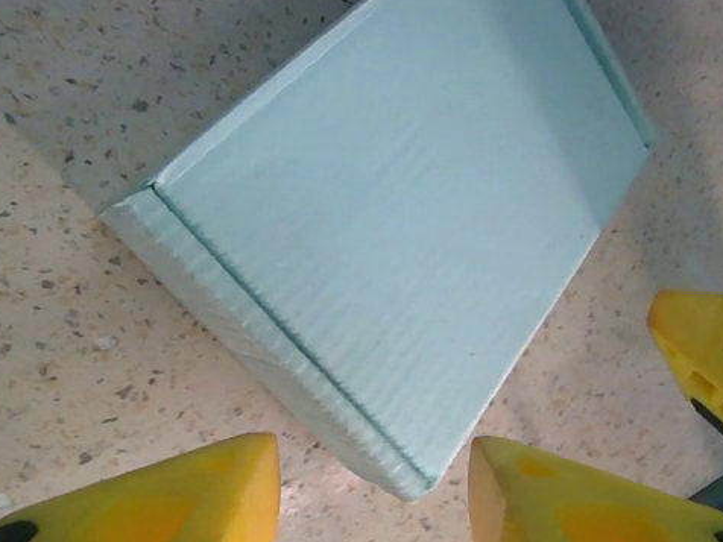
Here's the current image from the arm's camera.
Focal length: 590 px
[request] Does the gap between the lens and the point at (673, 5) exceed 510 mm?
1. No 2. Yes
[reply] 1
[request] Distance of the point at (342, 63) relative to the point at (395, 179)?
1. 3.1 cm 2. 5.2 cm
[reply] 1
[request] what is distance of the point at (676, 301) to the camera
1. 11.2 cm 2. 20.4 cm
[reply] 2
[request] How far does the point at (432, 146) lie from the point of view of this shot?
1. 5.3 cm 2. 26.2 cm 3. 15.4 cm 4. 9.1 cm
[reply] 3
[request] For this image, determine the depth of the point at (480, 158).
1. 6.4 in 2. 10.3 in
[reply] 1
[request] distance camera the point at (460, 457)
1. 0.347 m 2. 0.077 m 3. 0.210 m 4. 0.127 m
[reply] 3
